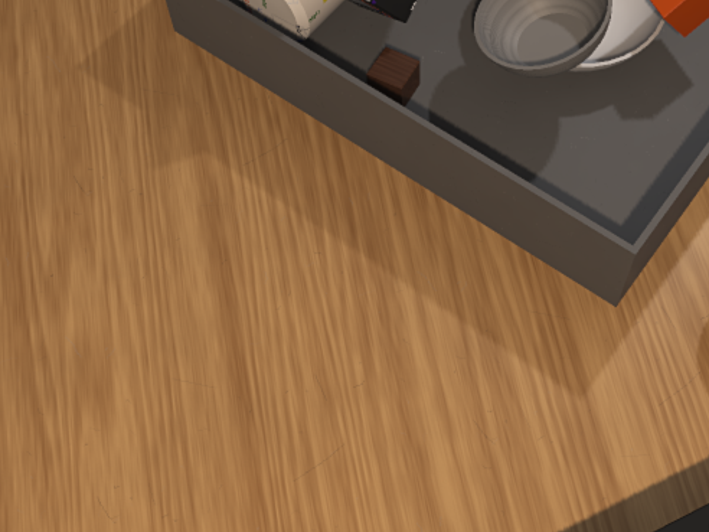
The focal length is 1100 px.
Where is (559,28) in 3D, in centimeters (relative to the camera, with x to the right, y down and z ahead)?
(14.8, -17.2, 78.3)

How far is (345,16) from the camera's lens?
858 millimetres

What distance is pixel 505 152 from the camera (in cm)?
79.2

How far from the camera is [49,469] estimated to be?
70.2cm

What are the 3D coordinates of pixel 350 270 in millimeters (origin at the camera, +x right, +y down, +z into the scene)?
(-2, 3, 757)

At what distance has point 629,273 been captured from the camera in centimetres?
69.1

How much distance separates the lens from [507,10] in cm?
79.3

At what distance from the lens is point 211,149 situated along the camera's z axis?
2.653 ft

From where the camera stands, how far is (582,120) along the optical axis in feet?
2.633

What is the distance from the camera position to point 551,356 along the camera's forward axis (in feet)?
2.360

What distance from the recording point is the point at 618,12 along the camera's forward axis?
84.3 cm

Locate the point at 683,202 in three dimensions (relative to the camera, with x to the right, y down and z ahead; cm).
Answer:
(22.4, -4.3, 73.2)

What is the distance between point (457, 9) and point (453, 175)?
0.180 metres
